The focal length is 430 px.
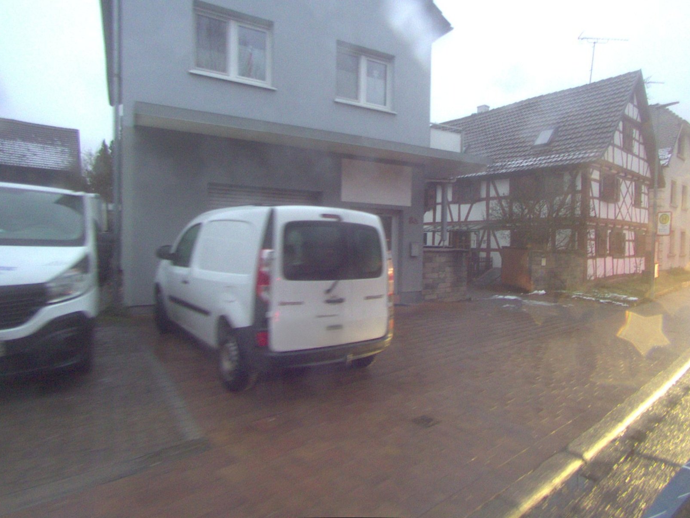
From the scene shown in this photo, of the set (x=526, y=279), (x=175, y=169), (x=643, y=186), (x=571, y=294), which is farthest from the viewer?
(x=643, y=186)

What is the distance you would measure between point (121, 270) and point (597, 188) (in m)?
16.5

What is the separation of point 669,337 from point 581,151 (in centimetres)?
1054

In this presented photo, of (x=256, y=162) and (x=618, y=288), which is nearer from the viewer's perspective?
(x=256, y=162)

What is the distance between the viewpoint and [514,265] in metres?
15.7

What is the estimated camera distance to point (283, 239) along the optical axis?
3873 millimetres

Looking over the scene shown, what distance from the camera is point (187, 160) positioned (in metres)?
7.78

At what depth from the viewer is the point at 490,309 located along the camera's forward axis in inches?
392

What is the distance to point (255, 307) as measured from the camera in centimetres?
382

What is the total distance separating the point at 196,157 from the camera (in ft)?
25.8

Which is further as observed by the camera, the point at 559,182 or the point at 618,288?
the point at 559,182

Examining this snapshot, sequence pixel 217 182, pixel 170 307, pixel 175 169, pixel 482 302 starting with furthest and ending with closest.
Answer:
pixel 482 302 > pixel 217 182 > pixel 175 169 > pixel 170 307

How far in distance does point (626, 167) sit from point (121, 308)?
19719mm

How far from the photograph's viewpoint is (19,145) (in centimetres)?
3977

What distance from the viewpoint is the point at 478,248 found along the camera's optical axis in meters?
18.5

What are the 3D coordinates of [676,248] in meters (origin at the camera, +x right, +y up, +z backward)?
(18.62, 0.57, -23.68)

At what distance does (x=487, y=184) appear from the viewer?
19431 mm

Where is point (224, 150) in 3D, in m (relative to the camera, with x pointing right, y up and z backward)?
(-2.26, 1.96, -8.08)

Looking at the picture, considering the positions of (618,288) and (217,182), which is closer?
(217,182)

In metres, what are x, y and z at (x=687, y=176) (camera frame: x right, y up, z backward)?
(20.01, 4.64, -24.59)

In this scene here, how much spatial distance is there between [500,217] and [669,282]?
8.21m

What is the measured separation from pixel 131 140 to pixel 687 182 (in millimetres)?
29469

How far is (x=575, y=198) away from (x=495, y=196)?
459cm
